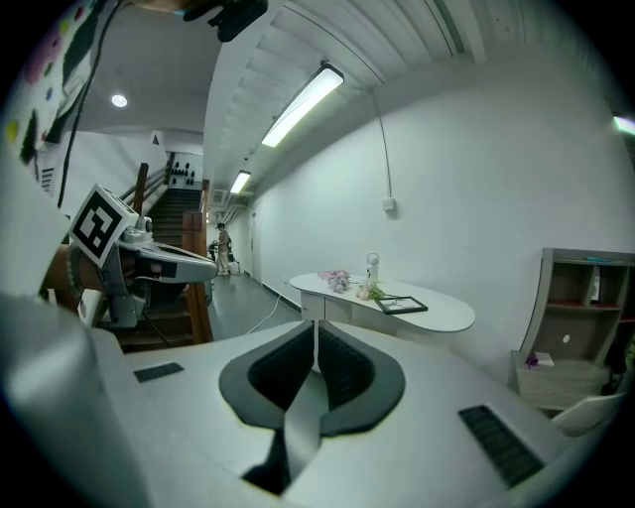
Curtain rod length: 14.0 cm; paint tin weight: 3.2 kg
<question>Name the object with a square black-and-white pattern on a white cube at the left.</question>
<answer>It is a fiducial marker cube attached to a grey and white device.</answer>
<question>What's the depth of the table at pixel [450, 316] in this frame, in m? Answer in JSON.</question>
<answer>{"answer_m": 0.46}</answer>
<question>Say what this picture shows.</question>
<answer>A fisheye view over a gripper shows a white-walled room with an oval white table, a shelving unit, a staircase and a long corridor.</answer>
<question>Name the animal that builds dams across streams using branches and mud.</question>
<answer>The beaver builds dams from branches and mud.</answer>
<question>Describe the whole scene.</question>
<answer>The camera looks past a gripper into a white room with long ceiling lights and a corridor running into the distance. A rounded white table with flowers and a dark-framed item stands by the wall, and a grey shelving unit is on the right. On the left, a device with a black-and-white marker is in front of a staircase, and a person stands far down the corridor.</answer>
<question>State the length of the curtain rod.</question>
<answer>The curtain rod is 14.0 cm long.</answer>
